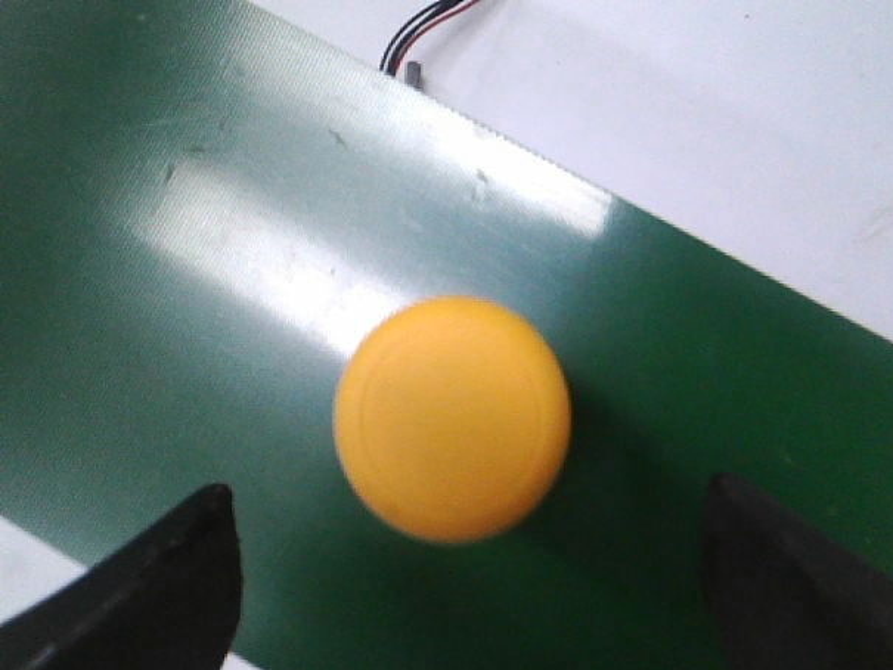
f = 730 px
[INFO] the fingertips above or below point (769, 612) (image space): above
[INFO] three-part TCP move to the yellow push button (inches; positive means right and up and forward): (-0.2, 0.8, 0.3)
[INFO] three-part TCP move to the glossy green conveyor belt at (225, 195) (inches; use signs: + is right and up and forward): (-2.7, 1.5, 3.9)
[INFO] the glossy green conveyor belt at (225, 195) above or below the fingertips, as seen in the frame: above
